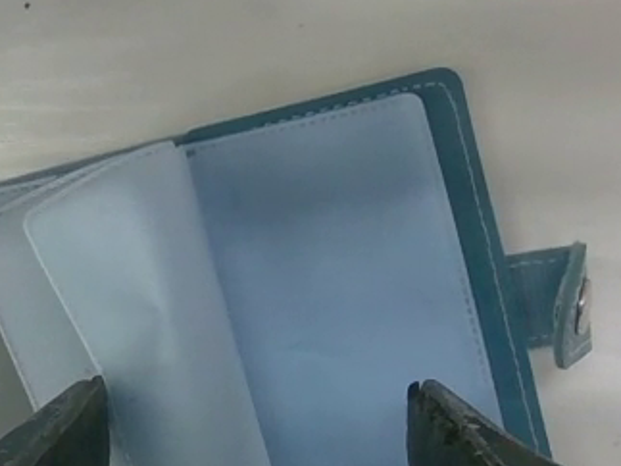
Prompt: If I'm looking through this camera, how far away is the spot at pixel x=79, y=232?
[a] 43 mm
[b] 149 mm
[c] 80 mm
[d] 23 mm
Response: [b] 149 mm

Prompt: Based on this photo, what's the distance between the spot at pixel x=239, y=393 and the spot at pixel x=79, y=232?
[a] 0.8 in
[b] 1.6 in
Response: [b] 1.6 in

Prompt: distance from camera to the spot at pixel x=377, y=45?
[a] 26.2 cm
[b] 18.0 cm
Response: [b] 18.0 cm

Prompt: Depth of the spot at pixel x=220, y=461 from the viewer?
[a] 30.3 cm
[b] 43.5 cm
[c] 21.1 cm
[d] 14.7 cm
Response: [d] 14.7 cm

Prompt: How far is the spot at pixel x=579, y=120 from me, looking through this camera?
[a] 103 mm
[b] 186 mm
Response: [b] 186 mm

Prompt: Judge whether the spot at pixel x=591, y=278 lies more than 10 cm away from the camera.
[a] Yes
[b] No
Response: [a] Yes

